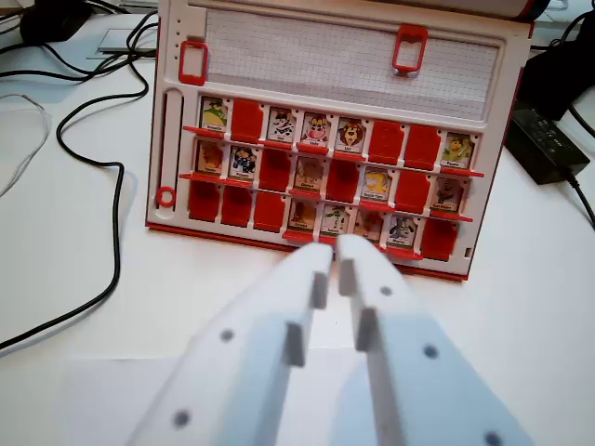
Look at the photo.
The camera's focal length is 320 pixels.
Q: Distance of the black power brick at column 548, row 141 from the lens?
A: 381 mm.
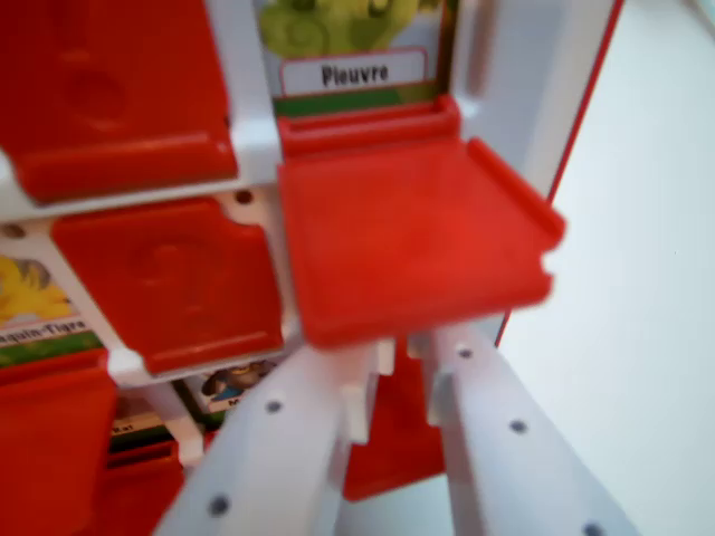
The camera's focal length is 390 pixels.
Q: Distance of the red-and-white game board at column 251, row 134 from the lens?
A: 49 mm.
